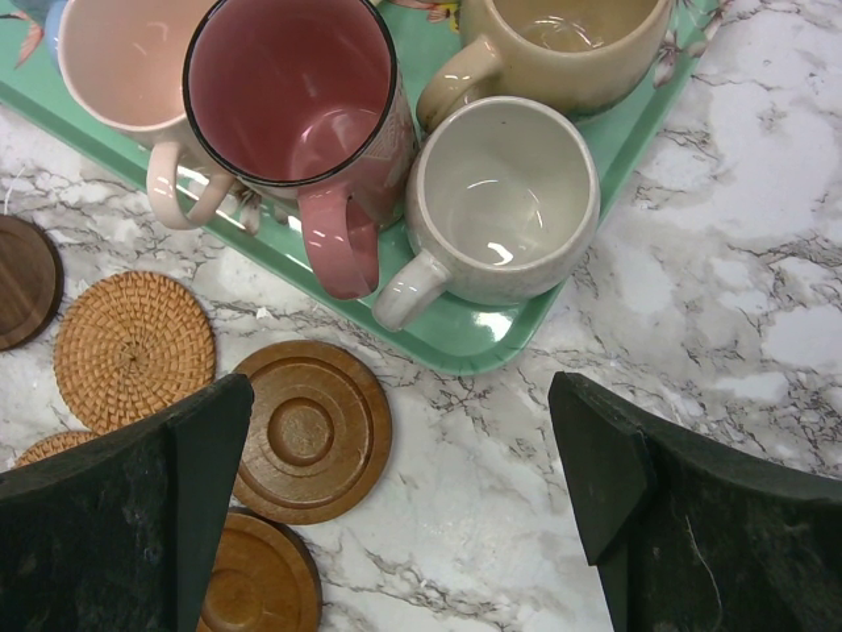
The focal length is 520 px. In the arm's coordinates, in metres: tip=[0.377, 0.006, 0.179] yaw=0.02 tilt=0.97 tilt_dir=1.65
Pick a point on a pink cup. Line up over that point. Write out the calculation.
Pink cup: pixel (296, 104)
Where the gripper would land: (433, 372)
Gap right in the picture ≈ -0.069 m
Gap up in the picture ≈ 0.144 m
Picture right, in the arm's axes = (cos(yaw), sin(yaw)) = (cos(0.02), sin(0.02)) = (1.000, 0.020)
Picture up, in the arm's axes = (-sin(yaw), cos(yaw)) = (-0.020, 1.000)
Move = gap right × picture right + gap up × picture up = -0.069 × (1.000, 0.020) + 0.144 × (-0.020, 1.000) = (-0.072, 0.143) m
Target = tip + move = (0.377, 0.006) + (-0.072, 0.143) = (0.305, 0.149) m
Length of the move = √((-0.072)² + 0.143²) = 0.160 m
Lined up before moving (within 0.02 m)? 0.160 ≥ 0.02, so no
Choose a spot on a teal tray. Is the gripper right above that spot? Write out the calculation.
Teal tray: pixel (461, 339)
Where the gripper would land: (433, 372)
Gap right in the picture ≈ 0.016 m
Gap up in the picture ≈ 0.020 m
Picture right, in the arm's axes = (cos(yaw), sin(yaw)) = (cos(0.02), sin(0.02)) = (1.000, 0.020)
Picture up, in the arm's axes = (-sin(yaw), cos(yaw)) = (-0.020, 1.000)
Move = gap right × picture right + gap up × picture up = 0.016 × (1.000, 0.020) + 0.020 × (-0.020, 1.000) = (0.016, 0.020) m
Target = tip + move = (0.377, 0.006) + (0.016, 0.020) = (0.393, 0.026) m
Length of the move = √(0.016² + 0.020²) = 0.026 m
Lined up (within 0.02 m)? 0.026 ≥ 0.02, so no
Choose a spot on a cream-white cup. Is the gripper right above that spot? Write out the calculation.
Cream-white cup: pixel (504, 181)
Where the gripper would land: (433, 372)
Gap right in the picture ≈ 0.043 m
Gap up in the picture ≈ 0.109 m
Picture right, in the arm's axes = (cos(yaw), sin(yaw)) = (cos(0.02), sin(0.02)) = (1.000, 0.020)
Picture up, in the arm's axes = (-sin(yaw), cos(yaw)) = (-0.020, 1.000)
Move = gap right × picture right + gap up × picture up = 0.043 × (1.000, 0.020) + 0.109 × (-0.020, 1.000) = (0.041, 0.110) m
Target = tip + move = (0.377, 0.006) + (0.041, 0.110) = (0.418, 0.116) m
Length of the move = √(0.041² + 0.110²) = 0.117 m
Lined up (within 0.02 m)? 0.117 ≥ 0.02, so no
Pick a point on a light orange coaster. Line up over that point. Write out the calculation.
Light orange coaster: pixel (136, 349)
Where the gripper would land: (433, 372)
Gap right in the picture ≈ -0.188 m
Gap up in the picture ≈ 0.016 m
Picture right, in the arm's axes = (cos(yaw), sin(yaw)) = (cos(0.02), sin(0.02)) = (1.000, 0.020)
Picture up, in the arm's axes = (-sin(yaw), cos(yaw)) = (-0.020, 1.000)
Move = gap right × picture right + gap up × picture up = -0.188 × (1.000, 0.020) + 0.016 × (-0.020, 1.000) = (-0.188, 0.012) m
Target = tip + move = (0.377, 0.006) + (-0.188, 0.012) = (0.189, 0.018) m
Length of the move = √((-0.188)² + 0.012²) = 0.188 m
Lined up before moving (within 0.02 m)? 0.188 ≥ 0.02, so no
